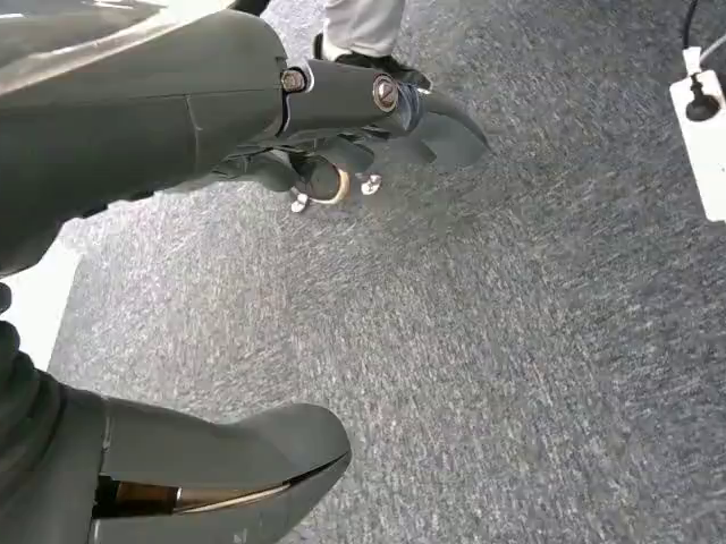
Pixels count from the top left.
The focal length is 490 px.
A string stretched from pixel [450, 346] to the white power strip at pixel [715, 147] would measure 17 inches.
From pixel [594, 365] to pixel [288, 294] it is 23 inches.
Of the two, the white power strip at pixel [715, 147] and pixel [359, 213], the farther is pixel [359, 213].
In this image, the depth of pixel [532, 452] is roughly 24 inches.
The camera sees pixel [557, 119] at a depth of 32 inches.
